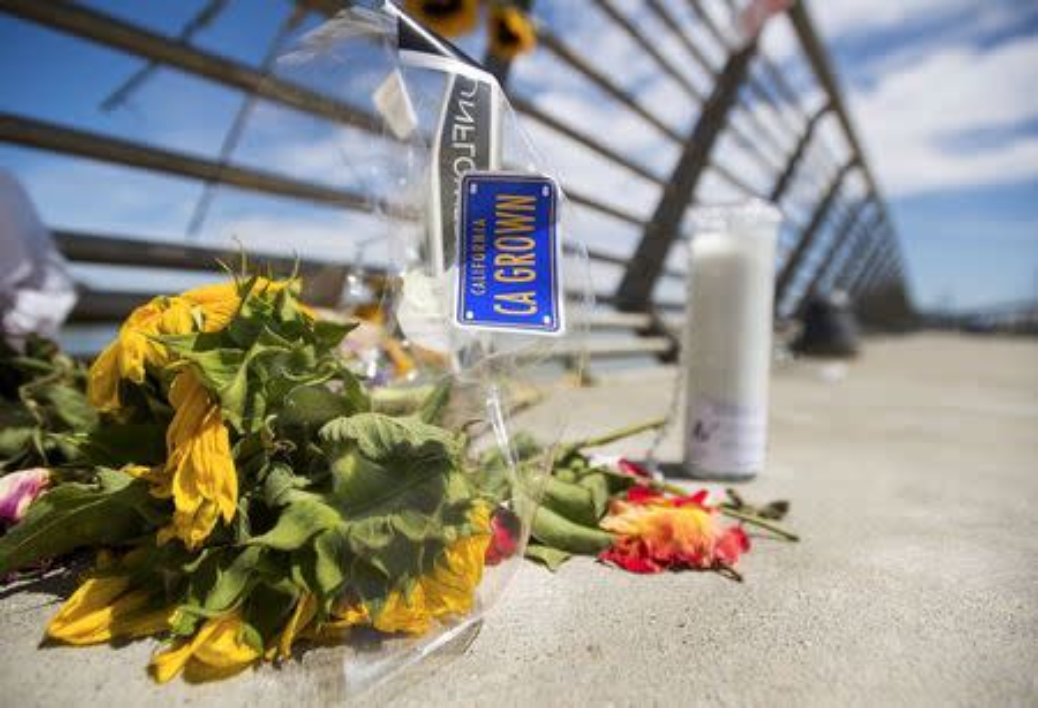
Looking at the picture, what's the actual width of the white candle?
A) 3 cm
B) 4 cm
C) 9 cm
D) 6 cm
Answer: D)
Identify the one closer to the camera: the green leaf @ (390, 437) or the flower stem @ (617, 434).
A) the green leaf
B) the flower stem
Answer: A)
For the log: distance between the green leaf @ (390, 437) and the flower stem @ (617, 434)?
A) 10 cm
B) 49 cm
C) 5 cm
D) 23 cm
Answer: D)
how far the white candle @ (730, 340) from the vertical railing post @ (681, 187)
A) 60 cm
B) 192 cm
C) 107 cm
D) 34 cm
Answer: C)
